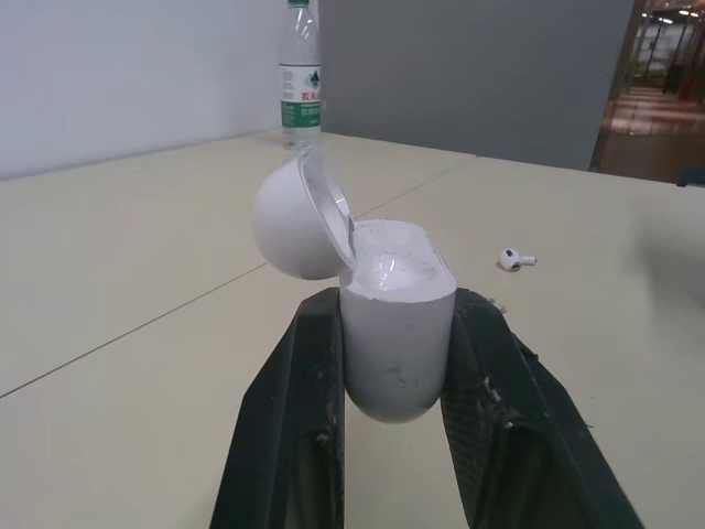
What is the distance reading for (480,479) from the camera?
0.212ft

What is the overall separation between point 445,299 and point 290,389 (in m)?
0.029

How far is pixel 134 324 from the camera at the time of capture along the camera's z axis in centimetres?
25.8

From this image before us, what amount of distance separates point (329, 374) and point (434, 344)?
2.0 centimetres

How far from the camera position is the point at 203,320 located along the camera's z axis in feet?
0.860

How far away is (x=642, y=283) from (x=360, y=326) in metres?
0.314

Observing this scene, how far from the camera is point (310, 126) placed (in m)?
0.662

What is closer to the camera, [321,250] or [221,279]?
[321,250]

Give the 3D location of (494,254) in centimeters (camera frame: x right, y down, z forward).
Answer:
(11.3, -0.9, 34.8)

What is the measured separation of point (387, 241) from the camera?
3.18 inches

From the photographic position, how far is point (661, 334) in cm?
25.5

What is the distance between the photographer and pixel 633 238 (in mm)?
378

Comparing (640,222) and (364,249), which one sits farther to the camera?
(640,222)

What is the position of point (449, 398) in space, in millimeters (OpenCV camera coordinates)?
(17, 24, 77)

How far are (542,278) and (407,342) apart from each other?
0.903ft

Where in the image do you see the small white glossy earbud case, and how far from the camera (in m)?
(394, 332), 0.070 m

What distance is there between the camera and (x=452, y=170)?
0.584 meters

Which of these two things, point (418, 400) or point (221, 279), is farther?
point (221, 279)
